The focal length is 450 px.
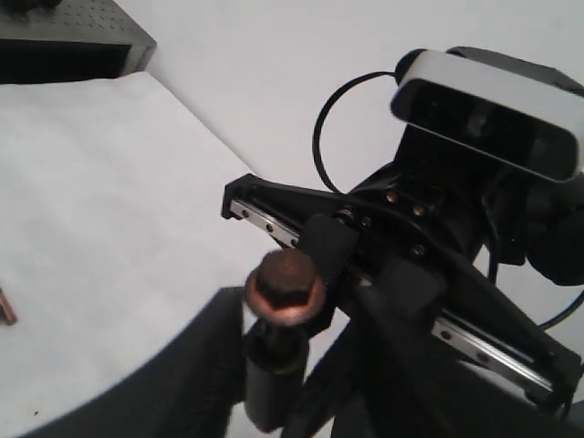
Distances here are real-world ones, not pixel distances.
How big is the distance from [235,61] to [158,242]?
376 millimetres

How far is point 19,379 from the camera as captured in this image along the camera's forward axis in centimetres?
36.9

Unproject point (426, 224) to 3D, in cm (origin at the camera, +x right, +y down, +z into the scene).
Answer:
(5.4, 1.0, 18.3)

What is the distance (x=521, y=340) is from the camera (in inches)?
6.44

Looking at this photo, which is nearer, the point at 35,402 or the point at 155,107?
the point at 35,402

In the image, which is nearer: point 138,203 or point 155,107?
point 138,203

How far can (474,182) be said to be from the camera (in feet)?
0.678

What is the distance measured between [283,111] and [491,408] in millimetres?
741

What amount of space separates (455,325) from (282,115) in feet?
2.127

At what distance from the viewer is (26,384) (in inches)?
14.55

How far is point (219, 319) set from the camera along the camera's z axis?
9.6 cm

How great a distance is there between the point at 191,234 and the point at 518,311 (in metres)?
0.497

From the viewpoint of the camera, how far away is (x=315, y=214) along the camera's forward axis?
0.670 feet

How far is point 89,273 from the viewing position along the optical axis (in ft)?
1.570

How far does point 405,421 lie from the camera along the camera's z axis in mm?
77

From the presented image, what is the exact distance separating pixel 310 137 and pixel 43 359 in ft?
1.696

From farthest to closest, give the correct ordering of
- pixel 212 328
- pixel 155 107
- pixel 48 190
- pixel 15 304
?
pixel 155 107 → pixel 48 190 → pixel 15 304 → pixel 212 328

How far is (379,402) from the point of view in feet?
0.320

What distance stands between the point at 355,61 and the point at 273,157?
0.725 ft

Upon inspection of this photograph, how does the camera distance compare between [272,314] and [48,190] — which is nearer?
[272,314]

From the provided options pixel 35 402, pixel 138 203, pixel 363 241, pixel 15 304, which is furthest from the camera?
pixel 138 203

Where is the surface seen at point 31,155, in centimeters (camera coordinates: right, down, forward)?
(-31.1, -5.3, 54.2)

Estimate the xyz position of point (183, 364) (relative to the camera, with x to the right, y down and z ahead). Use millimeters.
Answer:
(-19, 29, 79)
